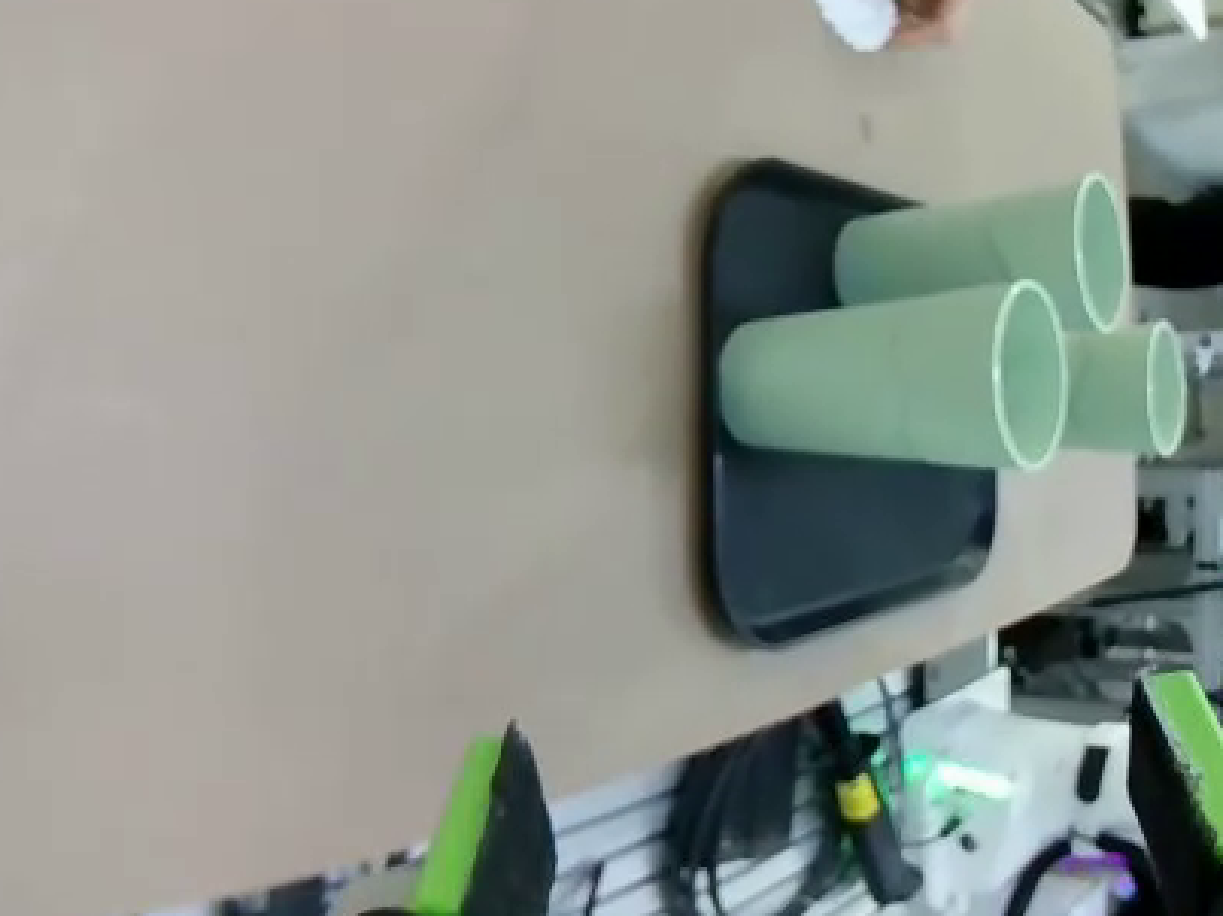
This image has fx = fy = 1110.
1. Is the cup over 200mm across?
no
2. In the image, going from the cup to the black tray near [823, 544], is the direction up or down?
down
